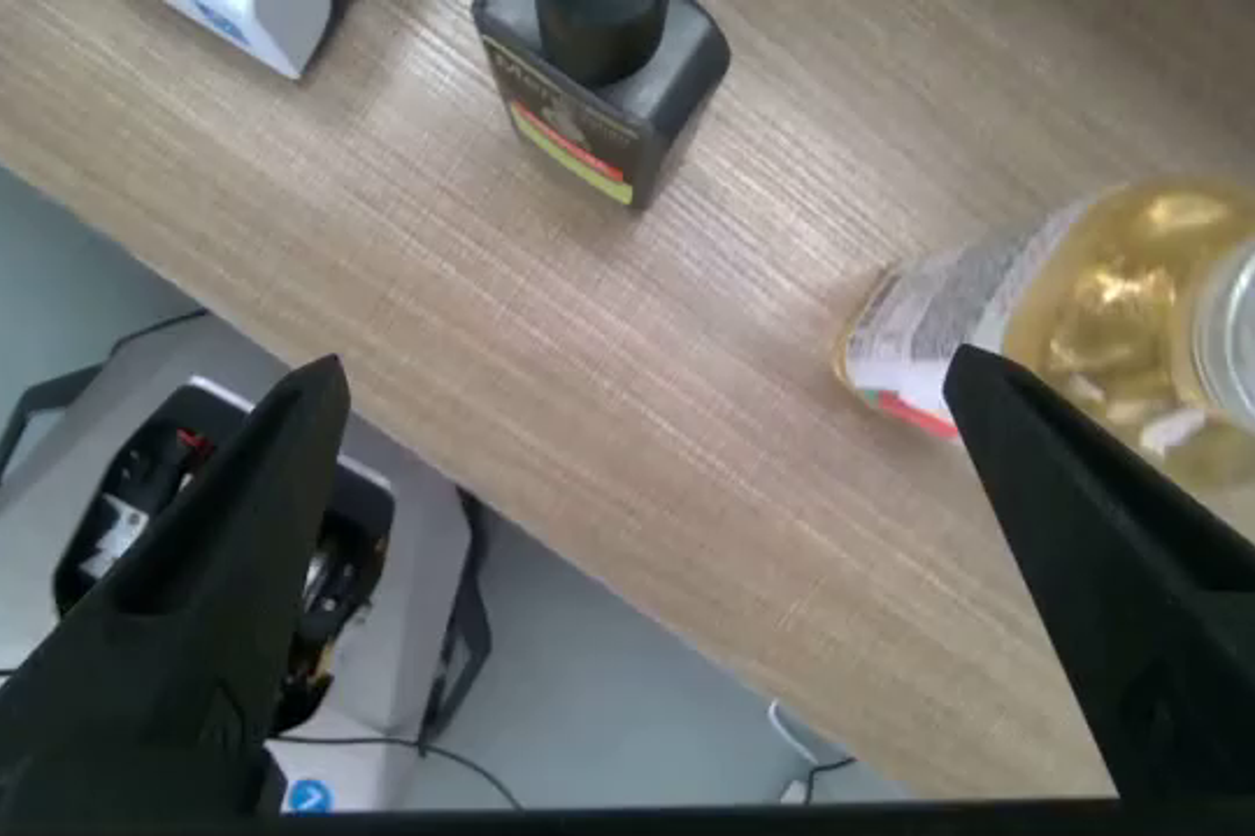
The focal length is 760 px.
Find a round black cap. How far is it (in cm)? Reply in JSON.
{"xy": [603, 33], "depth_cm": 16.5}
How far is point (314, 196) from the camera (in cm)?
29.2
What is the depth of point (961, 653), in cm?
29.9
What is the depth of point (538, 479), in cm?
29.8
